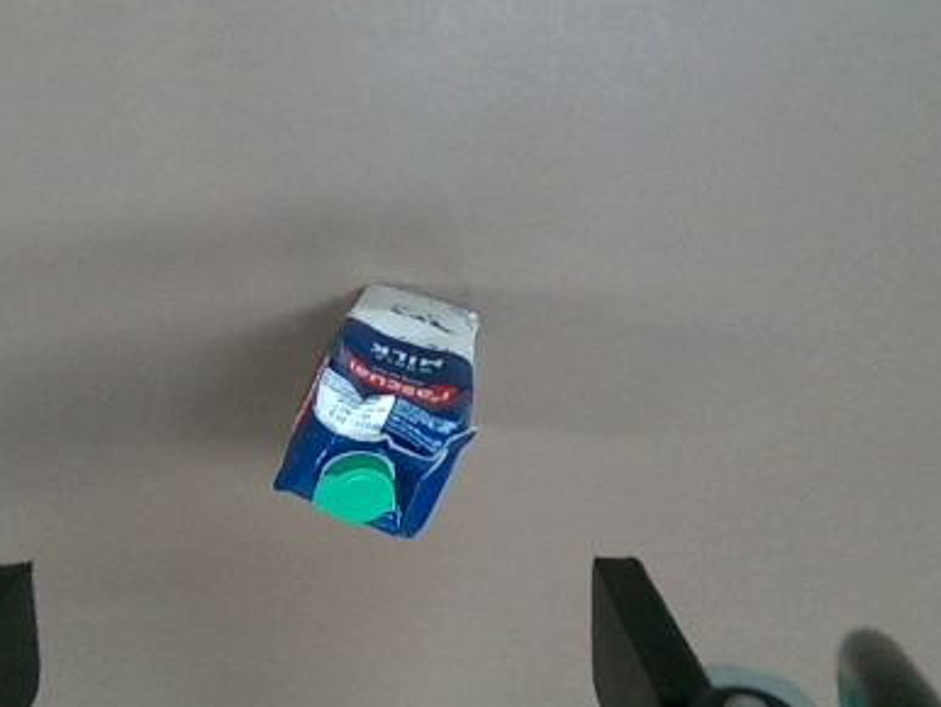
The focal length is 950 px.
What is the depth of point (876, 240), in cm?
58.3
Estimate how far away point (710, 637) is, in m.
0.63
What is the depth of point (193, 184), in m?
0.59
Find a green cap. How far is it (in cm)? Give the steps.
Position in the image: (357, 491)
Opposite edges: (315, 487), (393, 487)
Apparent size = 393 - 315 = 78 px
Physical size ≈ 3.3 cm
Depth = focal length · physical size / apparent size = 950 · 3.3 / 78 = 40.2 cm
